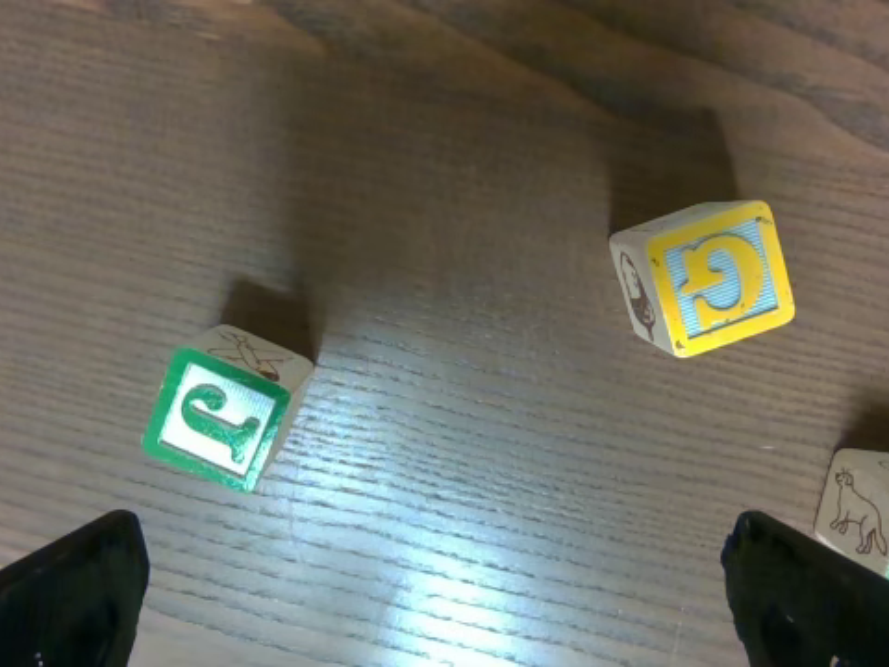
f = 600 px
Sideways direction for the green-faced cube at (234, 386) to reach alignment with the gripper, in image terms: right.
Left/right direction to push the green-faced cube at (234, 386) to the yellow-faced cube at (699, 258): right.
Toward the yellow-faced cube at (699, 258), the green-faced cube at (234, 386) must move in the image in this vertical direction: up.
